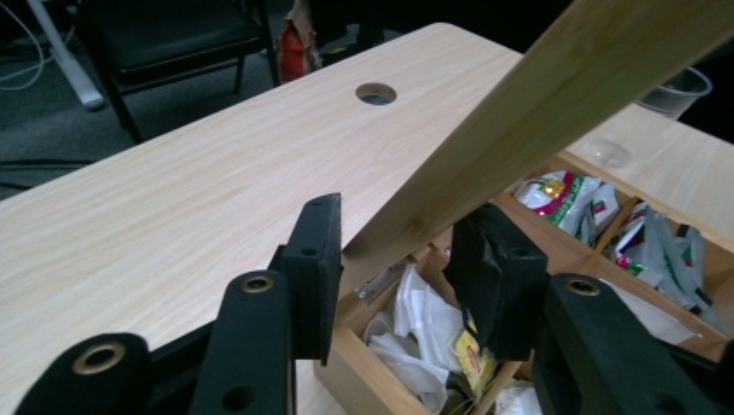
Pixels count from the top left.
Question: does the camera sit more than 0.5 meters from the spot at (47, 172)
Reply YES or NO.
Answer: YES

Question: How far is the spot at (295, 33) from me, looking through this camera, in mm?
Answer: Roughly 1434 millimeters from the viewpoint.

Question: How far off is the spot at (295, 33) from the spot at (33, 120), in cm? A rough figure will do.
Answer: About 98 centimeters.

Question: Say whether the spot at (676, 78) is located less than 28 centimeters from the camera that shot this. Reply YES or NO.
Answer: NO

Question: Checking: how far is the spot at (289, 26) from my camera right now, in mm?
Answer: The depth is 1418 millimeters.

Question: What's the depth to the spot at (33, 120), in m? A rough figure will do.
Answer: About 1.32 meters.

